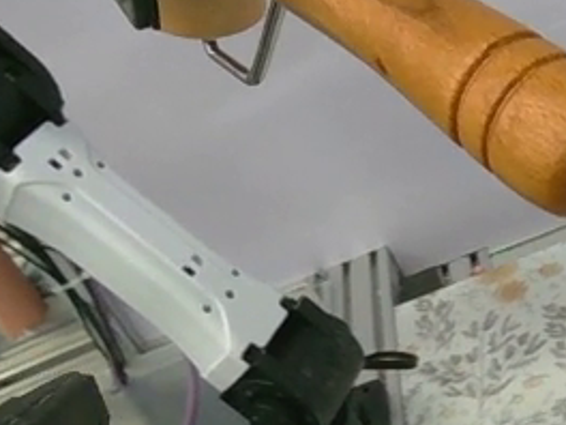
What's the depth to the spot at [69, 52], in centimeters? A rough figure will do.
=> around 86 centimeters
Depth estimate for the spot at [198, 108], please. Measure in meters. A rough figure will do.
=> around 0.87 meters
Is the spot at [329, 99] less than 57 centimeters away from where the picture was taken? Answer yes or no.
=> no
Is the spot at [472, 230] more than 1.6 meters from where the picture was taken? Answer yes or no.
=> no
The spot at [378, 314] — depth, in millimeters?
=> around 837 millimeters
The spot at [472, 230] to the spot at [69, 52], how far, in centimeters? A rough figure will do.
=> around 41 centimeters
